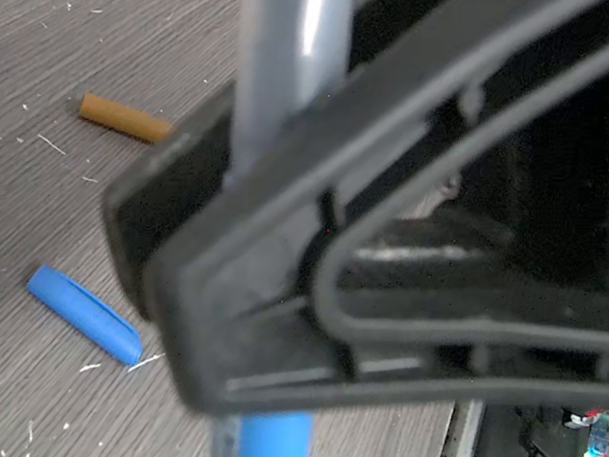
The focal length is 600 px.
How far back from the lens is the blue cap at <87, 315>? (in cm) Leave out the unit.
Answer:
26
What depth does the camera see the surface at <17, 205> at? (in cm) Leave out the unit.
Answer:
28
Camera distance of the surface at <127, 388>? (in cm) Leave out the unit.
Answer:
26
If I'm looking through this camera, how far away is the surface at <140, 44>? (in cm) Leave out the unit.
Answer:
37
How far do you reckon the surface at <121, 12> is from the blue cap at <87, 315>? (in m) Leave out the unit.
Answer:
0.21
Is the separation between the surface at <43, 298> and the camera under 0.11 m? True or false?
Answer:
false
